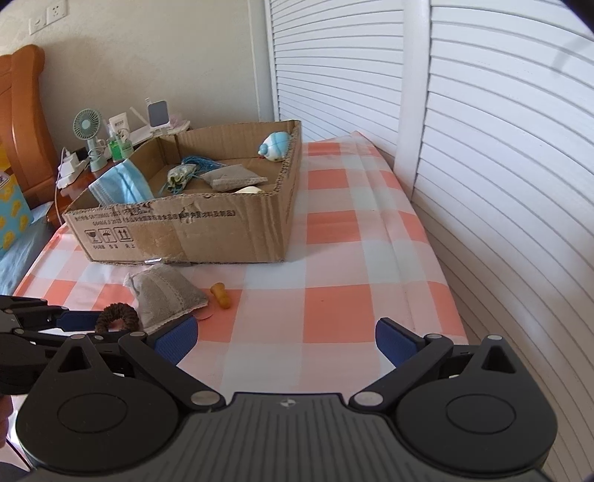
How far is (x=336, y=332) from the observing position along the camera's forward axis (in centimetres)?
19.9

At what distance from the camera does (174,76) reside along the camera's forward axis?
0.800 meters

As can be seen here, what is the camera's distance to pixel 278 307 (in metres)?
0.225

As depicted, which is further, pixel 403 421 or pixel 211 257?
pixel 211 257

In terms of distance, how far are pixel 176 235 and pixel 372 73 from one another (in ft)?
1.454

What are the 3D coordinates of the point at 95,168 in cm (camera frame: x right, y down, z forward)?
(-61.8, -27.9, 70.8)

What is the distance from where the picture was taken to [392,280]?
0.229 m

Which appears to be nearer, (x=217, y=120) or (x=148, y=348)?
(x=148, y=348)

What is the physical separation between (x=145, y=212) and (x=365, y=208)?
0.781ft

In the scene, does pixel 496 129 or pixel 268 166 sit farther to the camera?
pixel 268 166

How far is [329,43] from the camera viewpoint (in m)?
0.489

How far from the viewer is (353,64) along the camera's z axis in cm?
45.1

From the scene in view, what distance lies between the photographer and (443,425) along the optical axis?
4.2 cm

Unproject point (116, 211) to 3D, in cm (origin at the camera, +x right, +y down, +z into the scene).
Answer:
(-16.4, -4.1, 22.8)

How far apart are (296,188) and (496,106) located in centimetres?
26.4

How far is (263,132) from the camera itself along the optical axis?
40.9 cm

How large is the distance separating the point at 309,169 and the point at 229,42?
2.610 ft

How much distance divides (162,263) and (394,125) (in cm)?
42.2

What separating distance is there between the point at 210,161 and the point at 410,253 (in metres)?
0.341

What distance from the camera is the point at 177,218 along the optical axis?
229 millimetres

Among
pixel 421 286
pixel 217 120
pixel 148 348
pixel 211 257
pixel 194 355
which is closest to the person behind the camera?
pixel 148 348

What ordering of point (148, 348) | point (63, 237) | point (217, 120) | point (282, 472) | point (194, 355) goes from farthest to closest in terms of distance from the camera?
point (217, 120), point (63, 237), point (194, 355), point (148, 348), point (282, 472)

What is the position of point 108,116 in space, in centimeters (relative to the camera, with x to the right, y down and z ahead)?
(-67.2, -52.1, 78.4)
